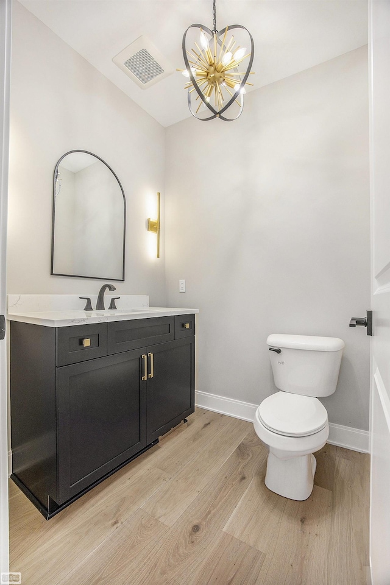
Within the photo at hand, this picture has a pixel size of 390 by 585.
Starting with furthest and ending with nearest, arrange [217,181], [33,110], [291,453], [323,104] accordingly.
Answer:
1. [217,181]
2. [323,104]
3. [33,110]
4. [291,453]

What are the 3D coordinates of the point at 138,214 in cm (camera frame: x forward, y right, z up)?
(239, -50, 68)

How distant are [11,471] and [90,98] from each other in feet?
8.03

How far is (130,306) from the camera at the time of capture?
88.9 inches

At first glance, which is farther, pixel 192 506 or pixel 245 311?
pixel 245 311

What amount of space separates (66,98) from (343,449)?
2972 mm

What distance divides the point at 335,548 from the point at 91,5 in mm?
2993

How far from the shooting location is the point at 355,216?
5.87 ft

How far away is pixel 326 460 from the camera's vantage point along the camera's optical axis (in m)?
1.70

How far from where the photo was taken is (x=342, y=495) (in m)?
1.42

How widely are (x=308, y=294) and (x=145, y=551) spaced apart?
1677 millimetres

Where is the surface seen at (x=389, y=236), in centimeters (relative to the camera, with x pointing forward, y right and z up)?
(49, 35, 10)

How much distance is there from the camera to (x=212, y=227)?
2363 mm

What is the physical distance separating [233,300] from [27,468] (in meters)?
1.69

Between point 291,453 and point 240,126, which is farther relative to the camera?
point 240,126

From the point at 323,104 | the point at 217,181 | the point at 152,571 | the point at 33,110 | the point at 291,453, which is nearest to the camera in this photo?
the point at 152,571

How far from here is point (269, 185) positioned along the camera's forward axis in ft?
6.89

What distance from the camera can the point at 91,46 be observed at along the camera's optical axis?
1811 millimetres

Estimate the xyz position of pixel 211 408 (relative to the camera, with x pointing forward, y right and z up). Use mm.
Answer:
(2365, 146, -1010)

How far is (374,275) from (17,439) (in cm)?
182

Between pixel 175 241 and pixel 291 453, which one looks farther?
pixel 175 241

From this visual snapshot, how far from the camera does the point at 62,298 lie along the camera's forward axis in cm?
175

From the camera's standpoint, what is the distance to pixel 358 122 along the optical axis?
1787 mm
